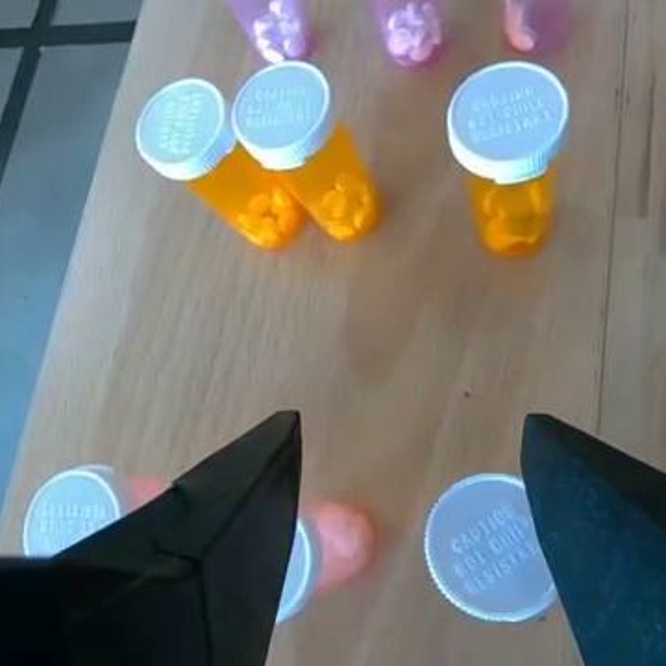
**If someone pokes the left side of the pink bottle near (280, 34) from the camera's perspective, does it slide closer or farther with respect to the white cap near (509, 102)?
[A] closer
[B] farther**
[A]

**Reading the scene left to right like a line of text, which comes first, the pink bottle near (280, 34) or the white cap near (509, 102)?
[A] the white cap
[B] the pink bottle**
[B]

